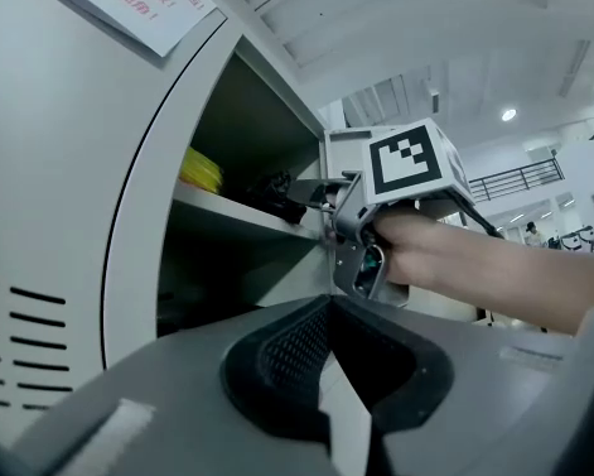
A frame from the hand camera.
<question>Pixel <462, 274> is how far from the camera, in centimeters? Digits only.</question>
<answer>13.0</answer>
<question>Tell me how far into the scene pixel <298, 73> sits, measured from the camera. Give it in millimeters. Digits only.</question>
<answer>942</answer>
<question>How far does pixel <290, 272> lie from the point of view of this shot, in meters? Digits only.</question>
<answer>0.400</answer>
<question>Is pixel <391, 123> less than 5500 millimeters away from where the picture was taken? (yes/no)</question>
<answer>yes</answer>
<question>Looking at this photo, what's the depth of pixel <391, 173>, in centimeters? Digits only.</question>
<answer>12.5</answer>
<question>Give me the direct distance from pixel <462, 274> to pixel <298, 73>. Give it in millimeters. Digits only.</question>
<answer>1351</answer>
